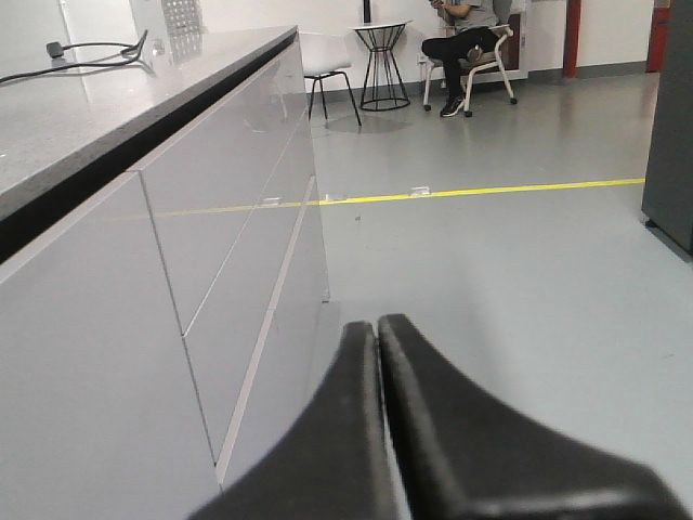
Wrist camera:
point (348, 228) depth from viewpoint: 2.42m
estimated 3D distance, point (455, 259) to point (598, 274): 0.48m
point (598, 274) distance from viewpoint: 1.83m
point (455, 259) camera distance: 2.04m
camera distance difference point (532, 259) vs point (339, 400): 1.90m
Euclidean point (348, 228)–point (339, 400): 2.34m
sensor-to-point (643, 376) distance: 1.37m
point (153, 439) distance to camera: 0.50m
